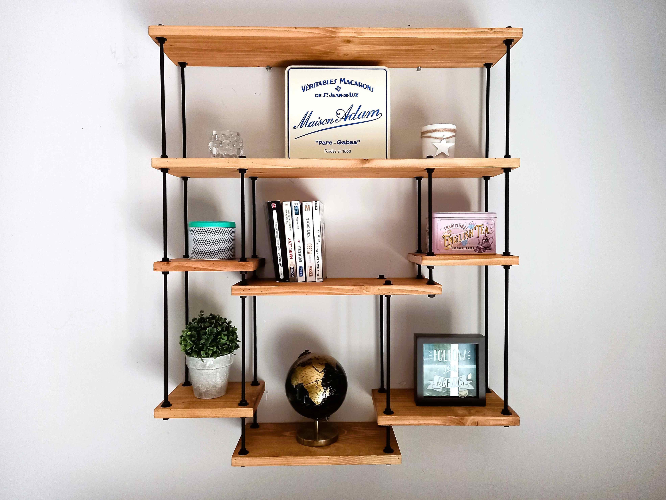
The teal lid located at x=212, y=224 and the patterned storage box located at x=212, y=240 are 35 millimetres apart.
Straight-line distance, the pink tea tin located at x=463, y=232 to the black threaded metal rod located at x=485, y=298: 205 millimetres.
The spot at pixel x=204, y=105 and the black globe located at x=316, y=385 sit about 712 millimetres from each other.
The grey plant pot located at x=209, y=375 sits 1124 millimetres from the camera.
Relative to the camera, the pink tea tin located at x=463, y=232 sits at a depth of 1131 millimetres.
The camera sees the spot at pixel x=14, y=168 at a depth of 1247 millimetres.
